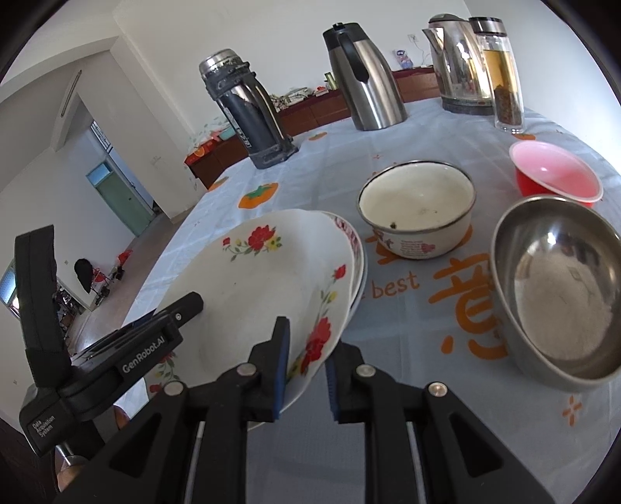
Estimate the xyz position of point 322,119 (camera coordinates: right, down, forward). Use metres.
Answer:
(0.171, -1.337, 1.892)

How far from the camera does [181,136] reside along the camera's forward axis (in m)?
2.560

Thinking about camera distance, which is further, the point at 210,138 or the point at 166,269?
the point at 210,138

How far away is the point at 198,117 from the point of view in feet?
7.773

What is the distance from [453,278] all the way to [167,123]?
3563 millimetres

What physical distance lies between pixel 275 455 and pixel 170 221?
15.864ft

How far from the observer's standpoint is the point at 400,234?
159 mm

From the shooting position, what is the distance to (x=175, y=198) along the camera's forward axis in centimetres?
341.1

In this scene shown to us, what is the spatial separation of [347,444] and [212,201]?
0.602 m

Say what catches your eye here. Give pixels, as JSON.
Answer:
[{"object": "pink-rimmed plate", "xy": [351, 237]}]

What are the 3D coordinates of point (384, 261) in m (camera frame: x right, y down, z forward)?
(0.071, -0.003, 0.204)

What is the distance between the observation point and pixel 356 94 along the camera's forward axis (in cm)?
40.2

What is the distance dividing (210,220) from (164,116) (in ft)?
10.263

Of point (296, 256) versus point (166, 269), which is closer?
point (296, 256)

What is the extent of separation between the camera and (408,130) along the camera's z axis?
0.381 m

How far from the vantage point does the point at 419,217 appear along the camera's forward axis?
0.718 ft

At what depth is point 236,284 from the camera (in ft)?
0.638

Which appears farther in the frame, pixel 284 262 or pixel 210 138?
pixel 210 138
